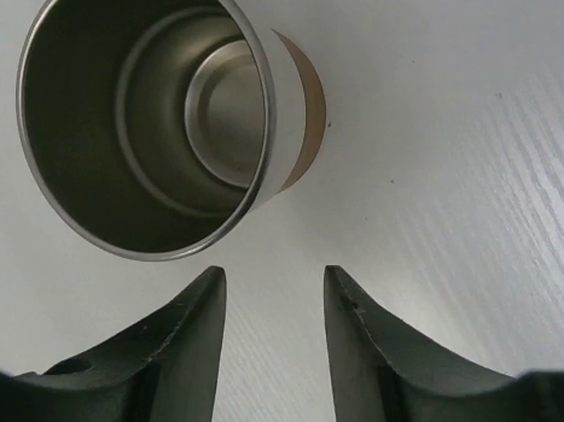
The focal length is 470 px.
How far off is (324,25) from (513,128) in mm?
82

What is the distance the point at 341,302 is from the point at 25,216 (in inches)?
8.08

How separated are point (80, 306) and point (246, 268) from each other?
10.0 cm

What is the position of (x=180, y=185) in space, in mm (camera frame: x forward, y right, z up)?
(191, -41, 10)

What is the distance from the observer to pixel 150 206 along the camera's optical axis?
0.552 feet

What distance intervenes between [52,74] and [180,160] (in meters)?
0.066

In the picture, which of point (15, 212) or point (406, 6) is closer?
point (406, 6)

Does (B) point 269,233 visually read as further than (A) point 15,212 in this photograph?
No

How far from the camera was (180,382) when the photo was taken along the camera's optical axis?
83 mm

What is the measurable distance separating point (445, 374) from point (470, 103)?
0.432ft

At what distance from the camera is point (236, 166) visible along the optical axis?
0.207 meters

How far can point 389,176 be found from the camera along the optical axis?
189 mm

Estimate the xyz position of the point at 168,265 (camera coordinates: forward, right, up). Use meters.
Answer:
(0.228, -0.055, -0.026)

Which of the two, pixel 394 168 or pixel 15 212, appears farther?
pixel 15 212

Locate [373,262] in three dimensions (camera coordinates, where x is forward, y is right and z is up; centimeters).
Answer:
(19.7, 3.8, -2.1)

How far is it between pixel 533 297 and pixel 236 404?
5.63 inches

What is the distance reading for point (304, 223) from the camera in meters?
0.203

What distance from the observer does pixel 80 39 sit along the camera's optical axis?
0.146 m

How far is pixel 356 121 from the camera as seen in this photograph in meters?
0.189

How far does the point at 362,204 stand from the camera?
194mm

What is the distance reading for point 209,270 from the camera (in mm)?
139

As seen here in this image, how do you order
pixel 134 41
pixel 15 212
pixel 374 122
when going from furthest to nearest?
pixel 15 212 → pixel 374 122 → pixel 134 41

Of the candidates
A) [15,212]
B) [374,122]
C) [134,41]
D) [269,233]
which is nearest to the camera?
[134,41]
